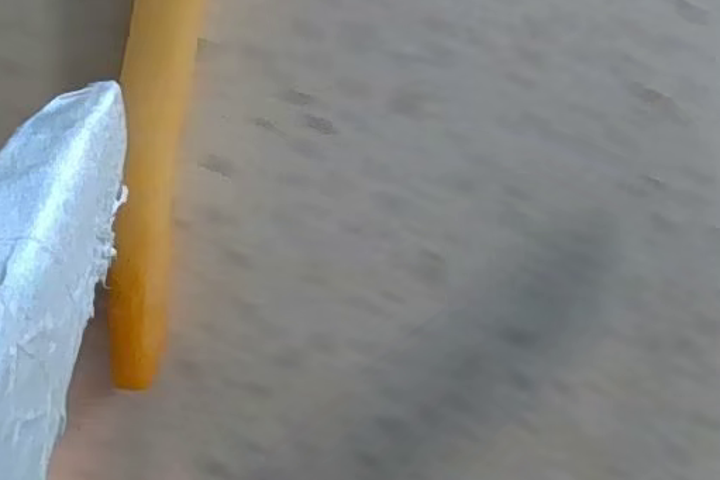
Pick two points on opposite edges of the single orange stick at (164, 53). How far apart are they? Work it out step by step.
Physical span ≈ 1.0 cm
Edges: (126, 47), (195, 58)
Span in pixels = sqrt((195 - 126)^2 + (58 - 47)^2) = 70 px
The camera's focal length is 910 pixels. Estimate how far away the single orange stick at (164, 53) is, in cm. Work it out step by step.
Distance from the camera = focal length * physical span / span in pixels = 910 * 1.0 / 70 = 13.0 cm
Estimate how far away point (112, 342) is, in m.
0.143
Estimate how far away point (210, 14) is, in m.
0.133
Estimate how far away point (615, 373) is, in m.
0.149
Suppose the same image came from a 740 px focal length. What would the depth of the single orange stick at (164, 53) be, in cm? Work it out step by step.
Distance from the camera = focal length * physical span / span in pixels = 740 * 1.0 / 70 = 10.6 cm
